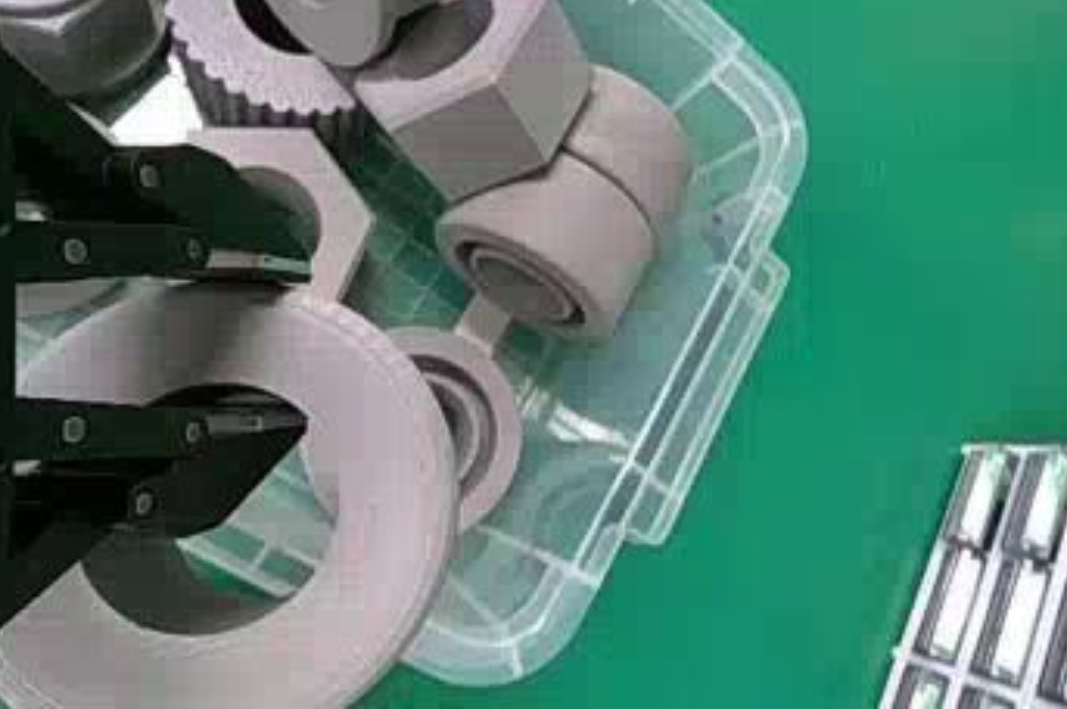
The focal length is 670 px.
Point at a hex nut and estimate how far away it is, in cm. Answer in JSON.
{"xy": [477, 85], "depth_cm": 25.3}
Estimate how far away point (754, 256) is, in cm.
28.6
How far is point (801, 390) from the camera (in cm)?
46.5
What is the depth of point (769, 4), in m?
0.496
